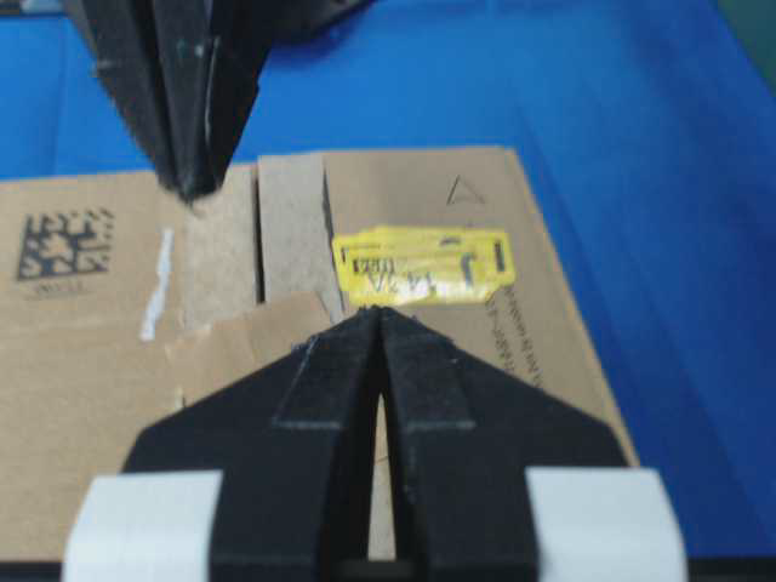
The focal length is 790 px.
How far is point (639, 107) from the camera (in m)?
0.494
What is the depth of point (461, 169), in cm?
29.6
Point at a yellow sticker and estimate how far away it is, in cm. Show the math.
Location: (389, 266)
Edge pixels: (336, 267), (512, 262)
Size in the image = sqrt((512 - 336)^2 + (267 - 262)^2) = 176 px
True size ≈ 6.0 cm
Depth = focal length * true size / size in the image = 790 * 6.0 / 176 = 26.9 cm
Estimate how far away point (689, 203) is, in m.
0.439
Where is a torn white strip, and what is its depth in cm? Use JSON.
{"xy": [154, 309], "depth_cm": 24.8}
